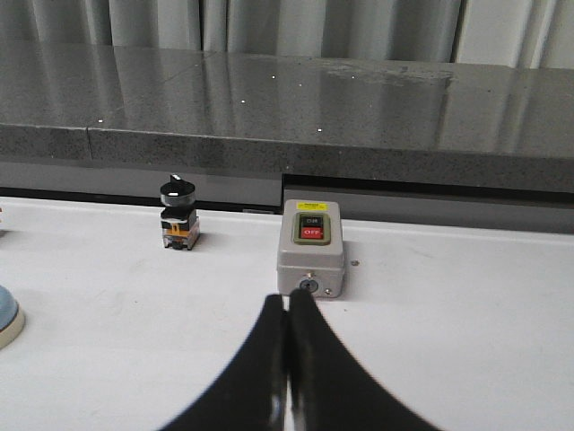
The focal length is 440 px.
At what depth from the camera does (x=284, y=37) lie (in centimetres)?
108.6

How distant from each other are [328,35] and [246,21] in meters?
0.198

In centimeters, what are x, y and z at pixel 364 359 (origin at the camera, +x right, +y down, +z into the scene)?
(6.1, 11.7, 33.8)

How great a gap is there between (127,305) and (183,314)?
0.165 feet

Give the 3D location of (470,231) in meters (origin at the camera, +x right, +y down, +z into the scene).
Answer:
(0.215, 0.030, 0.514)

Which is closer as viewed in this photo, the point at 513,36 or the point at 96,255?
the point at 96,255

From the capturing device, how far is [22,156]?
0.530 m

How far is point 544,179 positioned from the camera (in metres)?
0.474

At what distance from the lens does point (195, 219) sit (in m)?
0.468

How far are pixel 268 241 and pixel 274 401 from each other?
1.361 feet

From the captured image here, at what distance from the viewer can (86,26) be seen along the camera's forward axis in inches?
43.04

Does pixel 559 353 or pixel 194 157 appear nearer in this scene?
pixel 559 353

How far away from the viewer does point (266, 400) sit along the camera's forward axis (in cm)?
6.7

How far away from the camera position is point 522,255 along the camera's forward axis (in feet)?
1.553

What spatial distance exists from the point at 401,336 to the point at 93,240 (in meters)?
0.326

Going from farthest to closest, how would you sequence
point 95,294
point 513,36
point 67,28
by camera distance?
point 67,28 > point 513,36 > point 95,294

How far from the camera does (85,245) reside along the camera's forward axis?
1.517ft

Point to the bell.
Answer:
(8, 315)
